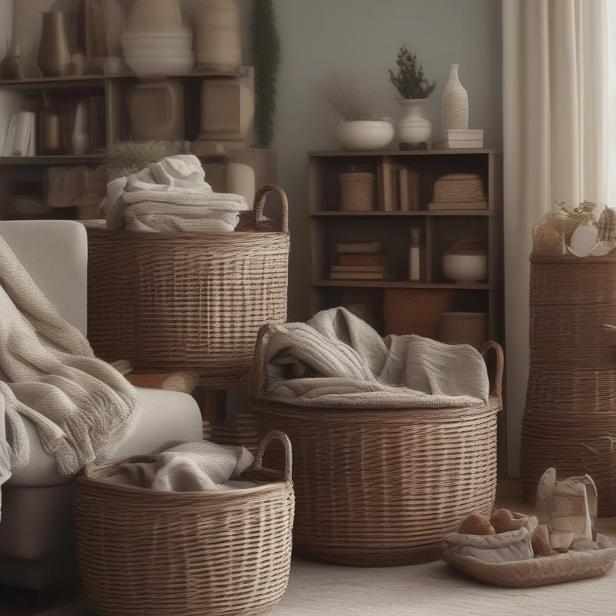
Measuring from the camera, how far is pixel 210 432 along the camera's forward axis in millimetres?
5793

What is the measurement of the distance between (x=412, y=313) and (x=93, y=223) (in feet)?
4.96

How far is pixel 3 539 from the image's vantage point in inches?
168

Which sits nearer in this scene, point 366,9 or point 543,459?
point 543,459

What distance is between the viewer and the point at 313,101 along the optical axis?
8.05 metres

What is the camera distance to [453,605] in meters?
4.27

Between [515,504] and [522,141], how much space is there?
1536 mm

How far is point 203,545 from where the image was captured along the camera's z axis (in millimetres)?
3809

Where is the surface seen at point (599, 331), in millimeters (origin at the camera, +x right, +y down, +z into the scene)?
(939, 75, 6157)

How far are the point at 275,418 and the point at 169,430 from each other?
0.29 m

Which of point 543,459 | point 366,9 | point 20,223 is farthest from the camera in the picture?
point 366,9

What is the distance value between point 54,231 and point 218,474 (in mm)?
1062

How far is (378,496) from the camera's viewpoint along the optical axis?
15.5 ft

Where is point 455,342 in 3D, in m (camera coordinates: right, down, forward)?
(0.55, 0.13, 7.12)

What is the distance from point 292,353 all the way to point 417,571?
70 cm

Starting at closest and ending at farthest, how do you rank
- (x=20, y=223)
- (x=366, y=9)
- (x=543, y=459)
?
(x=20, y=223) < (x=543, y=459) < (x=366, y=9)

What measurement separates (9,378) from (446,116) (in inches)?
121

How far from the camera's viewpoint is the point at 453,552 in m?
4.62

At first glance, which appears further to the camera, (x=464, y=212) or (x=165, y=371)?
(x=464, y=212)

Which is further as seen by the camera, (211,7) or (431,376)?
(211,7)

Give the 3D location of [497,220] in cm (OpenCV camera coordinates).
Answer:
(73, -34, 736)

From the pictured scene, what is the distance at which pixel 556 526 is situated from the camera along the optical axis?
15.6ft

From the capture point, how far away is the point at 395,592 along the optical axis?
446 centimetres
